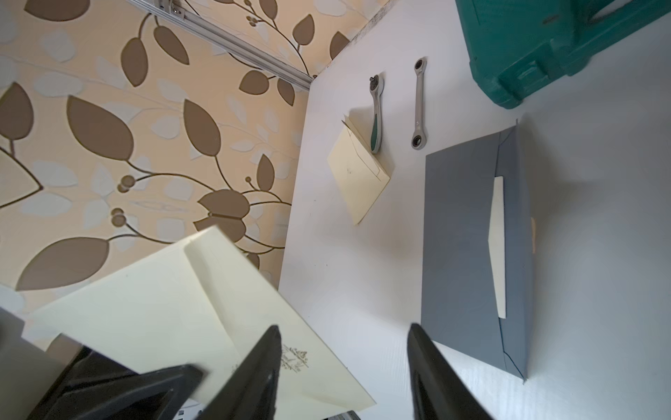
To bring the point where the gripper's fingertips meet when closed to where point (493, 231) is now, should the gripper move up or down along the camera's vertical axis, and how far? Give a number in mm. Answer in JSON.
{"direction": "up", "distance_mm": 26}

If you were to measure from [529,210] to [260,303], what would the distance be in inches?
9.44

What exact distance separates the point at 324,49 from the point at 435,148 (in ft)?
1.706

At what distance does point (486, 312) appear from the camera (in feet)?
0.763

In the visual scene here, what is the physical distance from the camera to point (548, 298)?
19.6 cm

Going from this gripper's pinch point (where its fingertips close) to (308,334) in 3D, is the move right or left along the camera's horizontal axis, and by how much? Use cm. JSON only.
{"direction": "left", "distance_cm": 2.1}

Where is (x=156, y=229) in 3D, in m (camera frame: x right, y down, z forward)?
(-0.482, 0.058, 0.611)

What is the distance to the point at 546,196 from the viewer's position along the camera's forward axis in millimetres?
209

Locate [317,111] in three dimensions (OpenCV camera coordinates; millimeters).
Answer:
(-67, -255, 682)

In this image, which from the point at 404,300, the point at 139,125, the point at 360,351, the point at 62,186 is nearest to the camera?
the point at 404,300

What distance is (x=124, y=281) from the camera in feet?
0.367

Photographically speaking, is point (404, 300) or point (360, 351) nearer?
point (404, 300)

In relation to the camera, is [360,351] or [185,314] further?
[360,351]

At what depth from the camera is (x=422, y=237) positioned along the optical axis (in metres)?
0.310

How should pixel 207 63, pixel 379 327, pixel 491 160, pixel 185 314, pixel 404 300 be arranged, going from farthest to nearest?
pixel 207 63
pixel 379 327
pixel 404 300
pixel 491 160
pixel 185 314

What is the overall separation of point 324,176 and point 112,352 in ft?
1.555

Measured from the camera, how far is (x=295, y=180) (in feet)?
2.462

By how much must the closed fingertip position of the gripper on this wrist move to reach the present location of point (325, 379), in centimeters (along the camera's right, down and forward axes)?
(-1.2, 7.2, 8.3)

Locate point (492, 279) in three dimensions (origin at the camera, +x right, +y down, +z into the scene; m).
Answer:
(0.150, 0.068, 0.233)

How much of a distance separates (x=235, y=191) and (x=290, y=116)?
1.010ft

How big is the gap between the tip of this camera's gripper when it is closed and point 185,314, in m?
0.091

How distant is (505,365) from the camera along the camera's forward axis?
21.3cm

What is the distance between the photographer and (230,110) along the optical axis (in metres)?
0.711

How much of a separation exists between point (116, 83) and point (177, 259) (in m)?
0.726

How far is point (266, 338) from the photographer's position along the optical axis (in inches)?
3.40

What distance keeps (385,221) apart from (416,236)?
2.56 inches
